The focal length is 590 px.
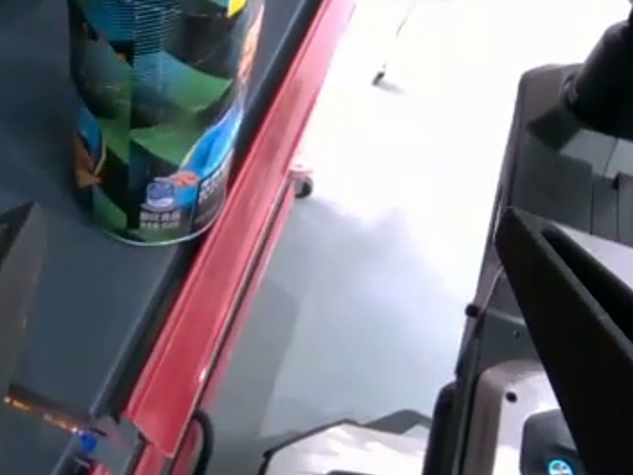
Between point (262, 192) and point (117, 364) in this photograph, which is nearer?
point (117, 364)

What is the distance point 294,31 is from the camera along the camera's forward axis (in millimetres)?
355

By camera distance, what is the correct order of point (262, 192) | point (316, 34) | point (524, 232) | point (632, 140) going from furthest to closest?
point (632, 140) → point (316, 34) → point (262, 192) → point (524, 232)

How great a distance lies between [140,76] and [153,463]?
0.146 m

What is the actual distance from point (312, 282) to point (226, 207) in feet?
3.436

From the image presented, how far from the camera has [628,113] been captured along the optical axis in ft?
1.701

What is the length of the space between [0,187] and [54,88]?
2.54 inches

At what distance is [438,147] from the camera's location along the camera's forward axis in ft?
5.448

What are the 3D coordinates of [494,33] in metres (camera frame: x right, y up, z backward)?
(0.552, 0.649, -2.000)

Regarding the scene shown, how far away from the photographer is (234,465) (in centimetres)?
104.1

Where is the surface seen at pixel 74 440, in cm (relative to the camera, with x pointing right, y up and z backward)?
(-8.4, -7.1, -19.5)

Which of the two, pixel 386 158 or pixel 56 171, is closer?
pixel 56 171

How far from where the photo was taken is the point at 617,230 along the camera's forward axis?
49.3 centimetres

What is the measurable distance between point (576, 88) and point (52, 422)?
0.503m

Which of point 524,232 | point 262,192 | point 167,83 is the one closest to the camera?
point 524,232

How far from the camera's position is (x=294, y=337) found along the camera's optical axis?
1222mm

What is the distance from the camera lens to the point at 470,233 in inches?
60.23

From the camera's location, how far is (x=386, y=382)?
1.235 m

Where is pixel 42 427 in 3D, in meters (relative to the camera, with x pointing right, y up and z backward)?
(-0.096, -0.067, -0.194)

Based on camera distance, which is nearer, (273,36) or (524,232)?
(524,232)

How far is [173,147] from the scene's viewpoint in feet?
0.649

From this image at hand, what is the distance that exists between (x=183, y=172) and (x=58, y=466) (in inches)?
4.37

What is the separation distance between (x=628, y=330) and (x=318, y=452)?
0.898 metres
